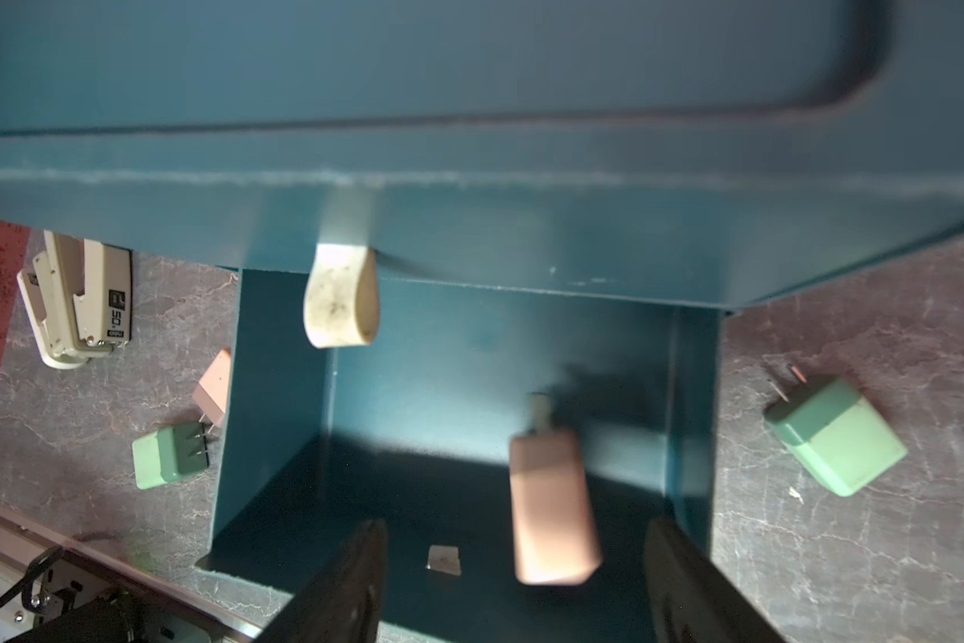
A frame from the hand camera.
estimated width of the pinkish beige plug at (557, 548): 3 cm
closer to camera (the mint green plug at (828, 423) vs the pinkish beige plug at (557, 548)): the pinkish beige plug
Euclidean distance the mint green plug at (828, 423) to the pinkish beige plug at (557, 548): 16 cm
